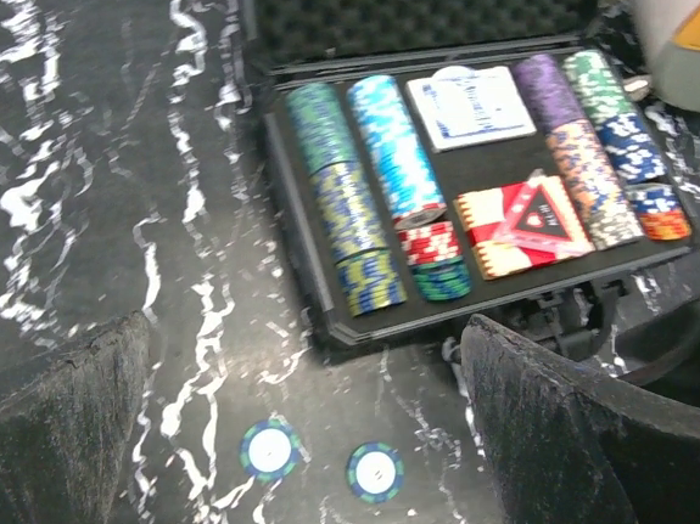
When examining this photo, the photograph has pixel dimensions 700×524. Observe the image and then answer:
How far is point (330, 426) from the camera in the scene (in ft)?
1.227

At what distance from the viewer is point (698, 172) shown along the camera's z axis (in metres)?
0.553

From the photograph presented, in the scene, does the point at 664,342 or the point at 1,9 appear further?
the point at 1,9

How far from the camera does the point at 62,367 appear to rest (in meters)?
0.096

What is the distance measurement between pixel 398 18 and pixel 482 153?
0.136 m

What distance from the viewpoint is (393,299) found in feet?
1.138

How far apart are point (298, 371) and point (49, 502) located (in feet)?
0.968

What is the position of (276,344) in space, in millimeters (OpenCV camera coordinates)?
(-54, 61, 384)

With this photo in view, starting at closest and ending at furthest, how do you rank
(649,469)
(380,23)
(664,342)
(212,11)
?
(649,469)
(664,342)
(380,23)
(212,11)

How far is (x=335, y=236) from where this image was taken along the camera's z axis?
361mm

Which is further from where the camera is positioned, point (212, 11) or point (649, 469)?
point (212, 11)

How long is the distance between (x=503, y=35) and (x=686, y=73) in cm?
16.9

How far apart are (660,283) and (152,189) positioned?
449 mm

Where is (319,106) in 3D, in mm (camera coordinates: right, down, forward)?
(-23, -114, 384)

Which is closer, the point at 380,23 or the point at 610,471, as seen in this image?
the point at 610,471

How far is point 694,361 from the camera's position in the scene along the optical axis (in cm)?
19.7

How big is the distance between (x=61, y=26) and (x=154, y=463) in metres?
0.366

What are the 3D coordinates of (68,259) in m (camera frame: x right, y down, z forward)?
(-0.204, -0.002, 0.366)

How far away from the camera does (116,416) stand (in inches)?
4.73

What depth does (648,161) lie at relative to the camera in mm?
444

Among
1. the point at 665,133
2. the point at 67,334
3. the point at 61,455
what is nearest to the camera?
the point at 61,455

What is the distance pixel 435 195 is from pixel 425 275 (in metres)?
0.059

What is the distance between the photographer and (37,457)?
0.085 metres
